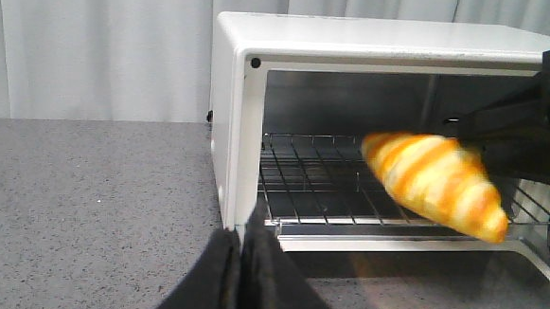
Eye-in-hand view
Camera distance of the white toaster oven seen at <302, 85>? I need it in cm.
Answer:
Approx. 60.8 centimetres
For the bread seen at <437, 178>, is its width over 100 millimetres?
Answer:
No
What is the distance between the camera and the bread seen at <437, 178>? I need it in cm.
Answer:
Approx. 37.7 centimetres
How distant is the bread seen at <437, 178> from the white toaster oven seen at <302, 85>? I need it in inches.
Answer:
Approx. 10.6 inches
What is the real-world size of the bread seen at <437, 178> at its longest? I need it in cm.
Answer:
Approx. 13.7 centimetres
